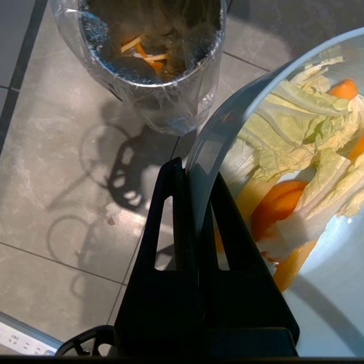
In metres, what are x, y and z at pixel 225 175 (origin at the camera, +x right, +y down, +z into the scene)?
(0.015, -0.002, 0.120)

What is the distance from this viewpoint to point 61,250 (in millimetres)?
782

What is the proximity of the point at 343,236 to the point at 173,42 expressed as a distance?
20.42 inches

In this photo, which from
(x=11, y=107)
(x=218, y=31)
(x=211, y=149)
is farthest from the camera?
(x=11, y=107)

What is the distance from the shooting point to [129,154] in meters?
0.76

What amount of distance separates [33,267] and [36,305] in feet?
0.34

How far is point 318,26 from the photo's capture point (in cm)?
75.4

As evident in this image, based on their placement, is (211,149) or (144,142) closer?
(211,149)

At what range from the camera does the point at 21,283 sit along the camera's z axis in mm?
786

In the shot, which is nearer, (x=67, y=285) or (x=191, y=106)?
(x=191, y=106)

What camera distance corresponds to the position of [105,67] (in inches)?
17.55

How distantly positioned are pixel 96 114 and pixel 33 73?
0.16 metres

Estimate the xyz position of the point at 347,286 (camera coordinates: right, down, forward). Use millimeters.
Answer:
(85, 54, 174)

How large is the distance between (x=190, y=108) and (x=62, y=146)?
0.36 m

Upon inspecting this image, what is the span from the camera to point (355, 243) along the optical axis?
179 millimetres

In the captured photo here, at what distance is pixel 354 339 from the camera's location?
16.0 cm

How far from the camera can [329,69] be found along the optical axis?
0.11m
